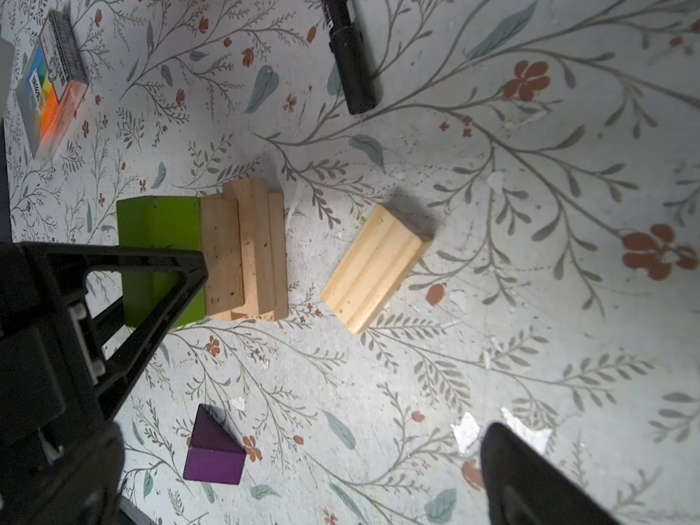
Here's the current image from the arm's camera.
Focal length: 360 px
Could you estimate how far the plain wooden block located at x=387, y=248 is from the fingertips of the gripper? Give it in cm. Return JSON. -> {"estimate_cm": 10.0}
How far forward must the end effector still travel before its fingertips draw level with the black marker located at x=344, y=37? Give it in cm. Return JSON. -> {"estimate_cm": 14.2}
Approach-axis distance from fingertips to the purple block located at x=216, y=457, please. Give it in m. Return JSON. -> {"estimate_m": 0.103}
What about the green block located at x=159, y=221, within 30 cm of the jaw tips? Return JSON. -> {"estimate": true}
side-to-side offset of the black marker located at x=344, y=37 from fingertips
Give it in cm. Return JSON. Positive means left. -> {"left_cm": -2.3}
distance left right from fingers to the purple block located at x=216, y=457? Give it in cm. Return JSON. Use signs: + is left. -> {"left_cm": 6.0}
